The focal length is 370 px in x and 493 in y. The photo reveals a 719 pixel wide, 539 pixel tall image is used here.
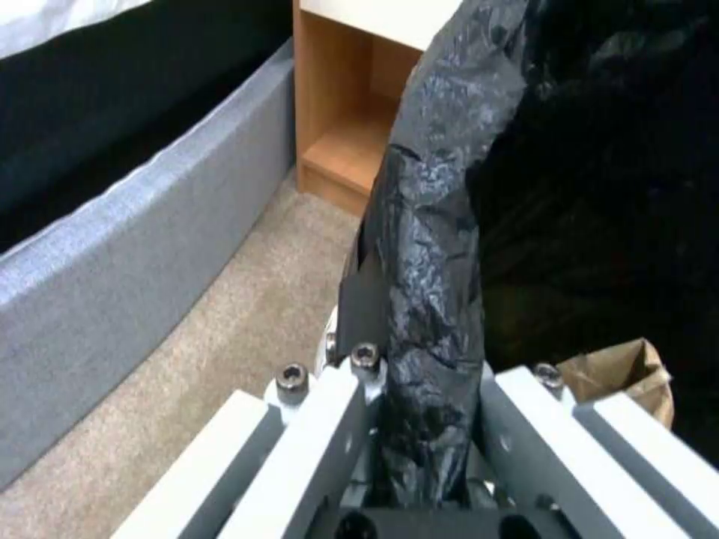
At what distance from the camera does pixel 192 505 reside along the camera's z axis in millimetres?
64

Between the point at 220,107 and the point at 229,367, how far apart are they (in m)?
0.303

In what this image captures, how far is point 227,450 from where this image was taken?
0.074 metres

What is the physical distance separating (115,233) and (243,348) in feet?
0.678

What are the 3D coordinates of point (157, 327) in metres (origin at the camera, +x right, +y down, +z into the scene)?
(-0.292, 0.065, 0.526)

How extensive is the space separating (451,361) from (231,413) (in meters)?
0.054

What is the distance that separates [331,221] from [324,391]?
65.2 cm

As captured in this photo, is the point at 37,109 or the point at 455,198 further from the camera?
the point at 37,109

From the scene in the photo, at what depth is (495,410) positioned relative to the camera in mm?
89

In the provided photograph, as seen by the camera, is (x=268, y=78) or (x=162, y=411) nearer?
(x=162, y=411)

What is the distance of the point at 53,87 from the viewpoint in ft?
1.217

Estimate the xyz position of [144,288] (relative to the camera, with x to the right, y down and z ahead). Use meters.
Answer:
(-0.289, 0.021, 0.488)

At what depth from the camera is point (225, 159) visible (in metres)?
0.570

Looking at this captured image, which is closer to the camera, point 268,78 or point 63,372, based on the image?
point 63,372

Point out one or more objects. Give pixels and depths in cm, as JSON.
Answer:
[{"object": "brown paper packet", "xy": [622, 373], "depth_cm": 20.0}]

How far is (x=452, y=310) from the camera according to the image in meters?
0.094

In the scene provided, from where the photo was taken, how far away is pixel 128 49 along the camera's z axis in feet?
1.400

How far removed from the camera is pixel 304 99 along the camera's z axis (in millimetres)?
683
